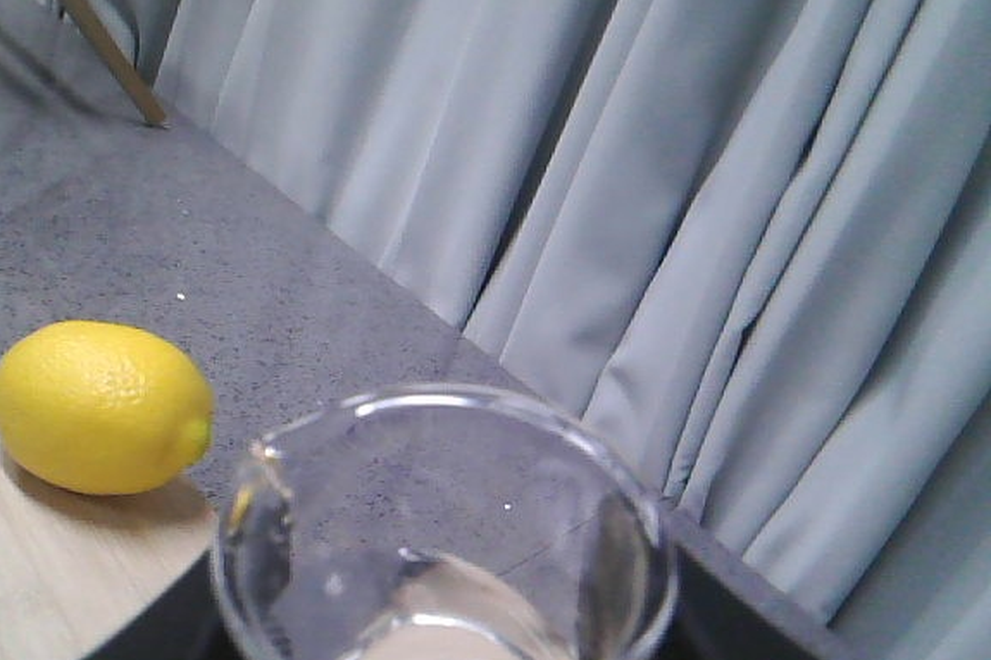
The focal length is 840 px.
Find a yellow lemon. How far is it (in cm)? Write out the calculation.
Pixel: (100, 405)
Edge pixels: (100, 323), (100, 493)
Size in the image = 493 - 323 = 170 px
Real size ≈ 6.5 cm
Distance from the camera = focal length · real size / size in the image = 840 · 6.5 / 170 = 32.1 cm
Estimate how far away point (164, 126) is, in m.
0.829
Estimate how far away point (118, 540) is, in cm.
32.2
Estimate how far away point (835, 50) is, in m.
0.480
